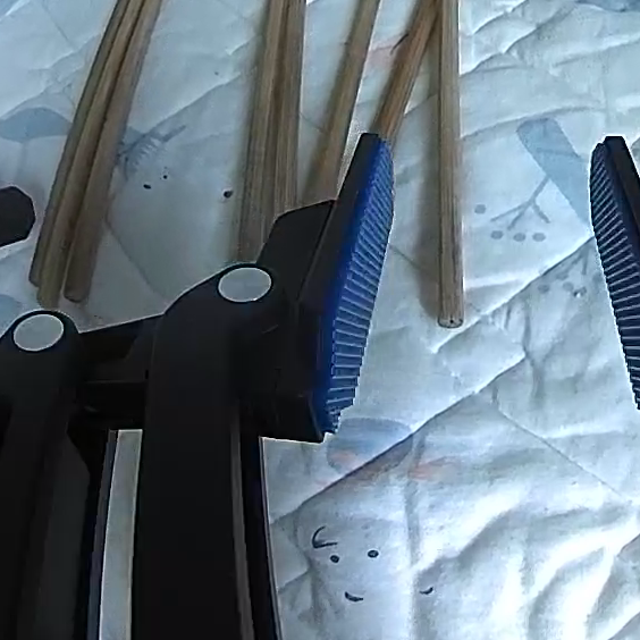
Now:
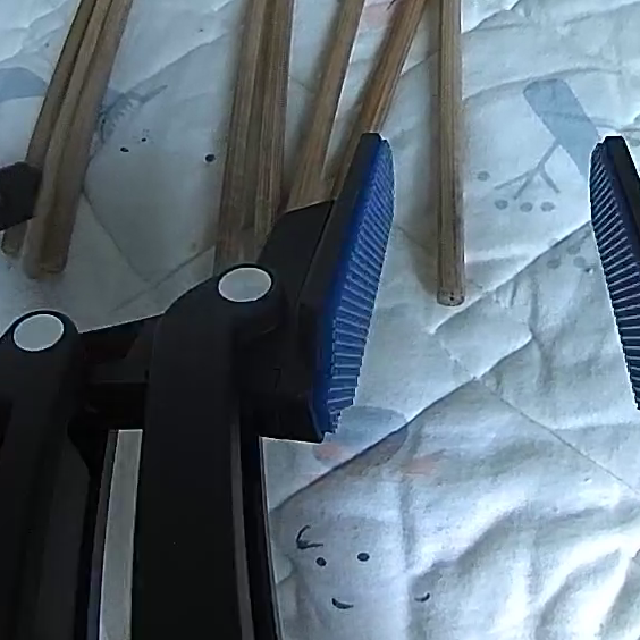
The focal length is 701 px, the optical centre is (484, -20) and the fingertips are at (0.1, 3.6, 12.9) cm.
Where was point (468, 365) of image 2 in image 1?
[467, 381]
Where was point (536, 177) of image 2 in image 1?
[528, 210]
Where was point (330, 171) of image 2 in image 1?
[336, 187]
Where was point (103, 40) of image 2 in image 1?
[121, 80]
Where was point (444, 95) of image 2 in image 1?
[444, 134]
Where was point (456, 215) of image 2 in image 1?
[455, 245]
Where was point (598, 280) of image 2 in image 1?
[589, 298]
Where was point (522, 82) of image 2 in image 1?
[516, 121]
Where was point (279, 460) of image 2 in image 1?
[295, 467]
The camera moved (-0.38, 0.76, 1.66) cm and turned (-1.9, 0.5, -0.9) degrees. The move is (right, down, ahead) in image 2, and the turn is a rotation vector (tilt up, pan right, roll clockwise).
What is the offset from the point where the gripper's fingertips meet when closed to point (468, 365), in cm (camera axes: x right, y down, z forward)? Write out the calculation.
In image 1: (467, 381)
Lens distortion: too large to triangulate
Depth ≈ 14.5 cm
Right of the camera ≈ -0.4 cm
Down from the camera ≈ 9.0 cm
From the fingertips = (right, down, depth) - fingertips = (-0.4, 9.0, 14.5) - (0.1, 3.6, 12.9) = (-0.5, 5.4, 1.6) cm
Would closing now pinch that exact spot? no
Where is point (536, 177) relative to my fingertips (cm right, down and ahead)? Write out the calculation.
In image 1: (528, 210)
Lens distortion: small
With the camera's turn undone = (528, 210) rotated by (1.9, -0.5, 0.9) degrees = (518, 185)
Disparity in x = 518 - 536 = -18 px
Pixels from centre = 518 - 484 = 34 px
Depth = (focal length * move right - pixels from centre * move ahead) / disparity = (701 * (-0.38) - 34 * 1.66) / (-18) = (-266.38 - 56.44) / (-18) = -322.82 / (-18) = 17.9 cm
Right of the camera ≈ 1.4 cm
Down from the camera ≈ 5.2 cm
From the fingertips = (right, down, depth) - fingertips = (1.4, 5.2, 17.9) - (0.1, 3.6, 12.9) = (1.3, 1.6, 5.0) cm
Would closing now pinch that exact spot? no
